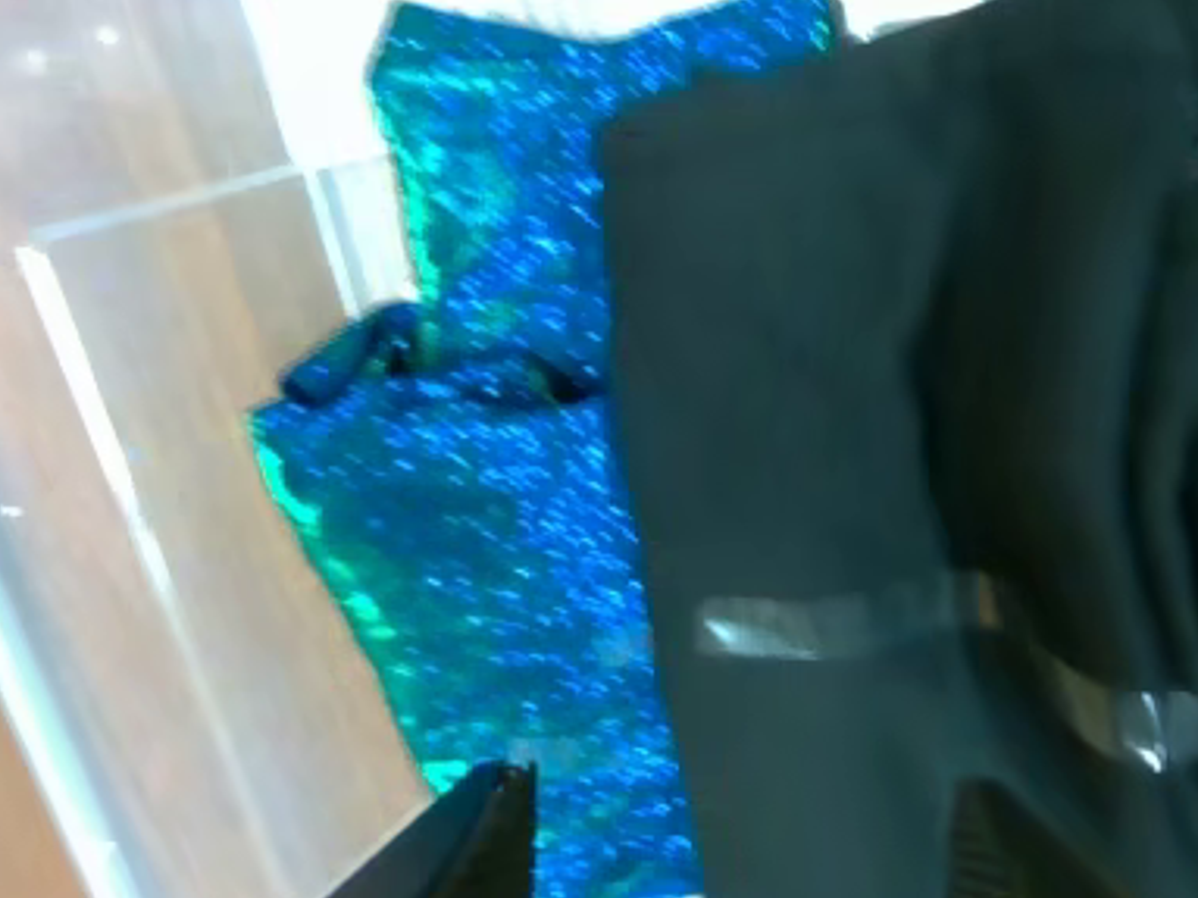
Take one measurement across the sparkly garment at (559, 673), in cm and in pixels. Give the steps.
Real size: about 18.5 cm
Opposite edges: (367, 316), (680, 897)
Size in pixels = sqrt((680 - 367)^2 + (897 - 316)^2) = 660 px
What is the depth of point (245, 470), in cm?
27.3
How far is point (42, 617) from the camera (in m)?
0.219
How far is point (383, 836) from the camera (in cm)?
30.7
